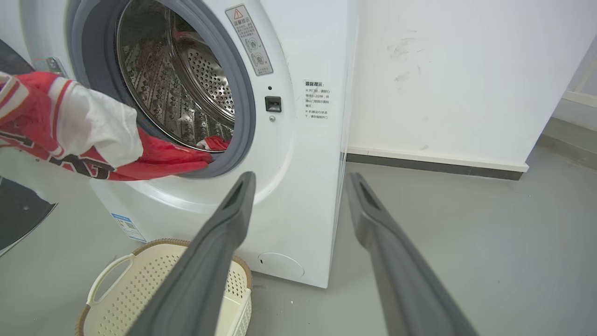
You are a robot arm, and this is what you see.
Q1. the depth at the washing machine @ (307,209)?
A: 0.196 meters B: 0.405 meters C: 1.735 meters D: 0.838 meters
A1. B

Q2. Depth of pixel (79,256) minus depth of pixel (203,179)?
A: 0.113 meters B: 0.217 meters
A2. B

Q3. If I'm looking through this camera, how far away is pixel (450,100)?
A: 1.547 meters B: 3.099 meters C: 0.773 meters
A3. C

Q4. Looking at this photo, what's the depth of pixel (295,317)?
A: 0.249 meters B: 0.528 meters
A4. B

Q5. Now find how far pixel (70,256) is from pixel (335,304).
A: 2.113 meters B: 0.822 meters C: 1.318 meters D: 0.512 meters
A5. B

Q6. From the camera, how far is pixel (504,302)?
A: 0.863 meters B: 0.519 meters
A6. B

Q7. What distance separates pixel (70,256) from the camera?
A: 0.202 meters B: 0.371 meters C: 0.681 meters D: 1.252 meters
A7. C

